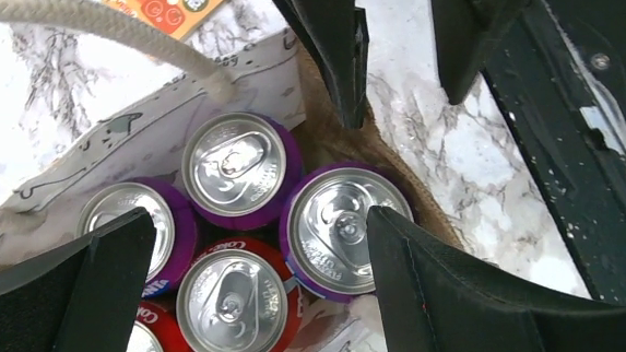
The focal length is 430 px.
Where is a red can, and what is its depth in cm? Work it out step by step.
Pixel: (240, 302)
Endpoints: (197, 261), (284, 348)
Span in pixels = √((284 - 197)² + (348 - 261)²) = 123 px
Actual span ≈ 6.0 cm
Distance from the camera = focal length · actual span / span in pixels = 430 · 6.0 / 123 = 21.0 cm
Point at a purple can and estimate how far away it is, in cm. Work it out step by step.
Pixel: (240, 162)
Endpoints: (209, 221), (268, 119)
Span in pixels = √((268 - 209)² + (221 - 119)²) = 118 px
Actual span ≈ 6.1 cm
Distance from the camera = focal length · actual span / span in pixels = 430 · 6.1 / 118 = 22.2 cm
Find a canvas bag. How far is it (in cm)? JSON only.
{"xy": [278, 78], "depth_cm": 22.6}
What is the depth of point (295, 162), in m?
0.221
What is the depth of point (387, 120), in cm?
32.9
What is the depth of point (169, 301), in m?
0.233
